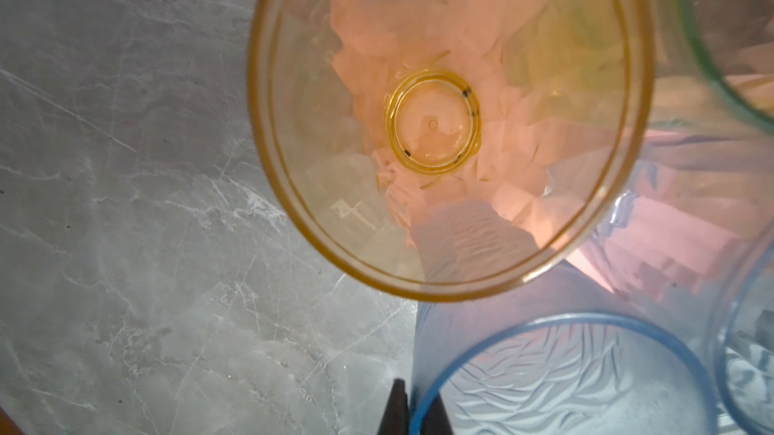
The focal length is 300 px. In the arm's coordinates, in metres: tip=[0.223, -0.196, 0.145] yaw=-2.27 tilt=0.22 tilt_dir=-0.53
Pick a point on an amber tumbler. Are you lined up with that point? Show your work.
Amber tumbler: at (448, 126)
Spot straight below the gripper: (423, 252)
Offset right in the picture ≈ 0.017 m
Offset up in the picture ≈ 0.084 m
Picture right, in the arm's axes = (cos(yaw), sin(yaw)) = (cos(-2.27), sin(-2.27)) = (-0.644, -0.765)
Picture up, in the arm's axes = (-sin(yaw), cos(yaw)) = (0.765, -0.644)
Move = offset right × picture right + offset up × picture up = 0.017 × (-0.644, -0.765) + 0.084 × (0.765, -0.644) = (0.053, -0.067) m
New position = tip + move = (0.223, -0.196) + (0.053, -0.067) = (0.276, -0.263) m
Length of the move = √(0.053² + (-0.067)²) = 0.085 m
Lined up (within 0.02 m)? 0.085 ≥ 0.02, so no
